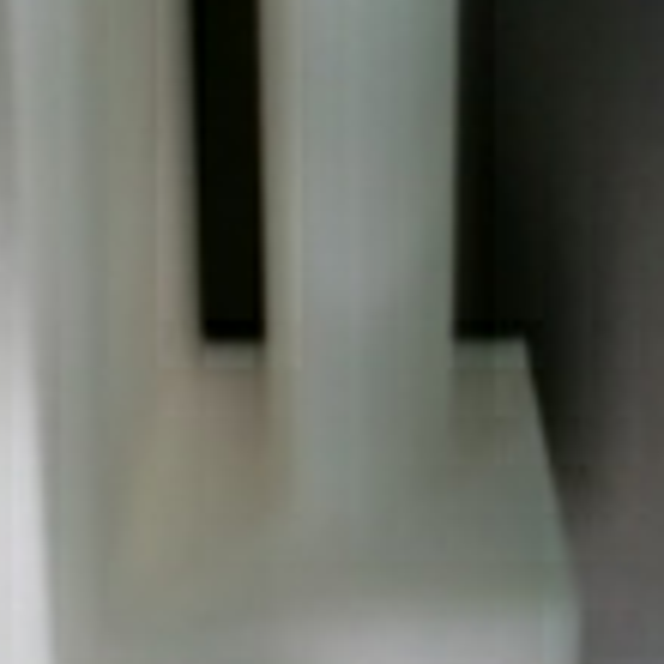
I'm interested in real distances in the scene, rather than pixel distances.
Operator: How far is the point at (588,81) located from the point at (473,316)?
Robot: 1.6 cm.
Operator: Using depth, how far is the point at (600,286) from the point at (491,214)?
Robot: 1.2 cm.
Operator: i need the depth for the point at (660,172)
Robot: 8.8 cm.
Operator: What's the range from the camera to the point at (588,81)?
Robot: 8.6 cm.
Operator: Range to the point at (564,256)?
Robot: 9.0 cm.
